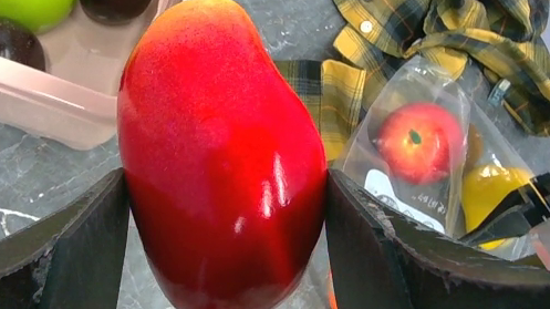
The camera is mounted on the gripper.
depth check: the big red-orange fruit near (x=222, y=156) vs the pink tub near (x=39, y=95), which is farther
the pink tub
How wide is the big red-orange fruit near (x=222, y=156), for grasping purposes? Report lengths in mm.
60mm
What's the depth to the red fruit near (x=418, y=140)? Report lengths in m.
0.386m
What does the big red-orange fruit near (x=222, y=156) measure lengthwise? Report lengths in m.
0.102m
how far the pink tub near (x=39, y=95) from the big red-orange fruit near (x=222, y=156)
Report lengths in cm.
11.5cm
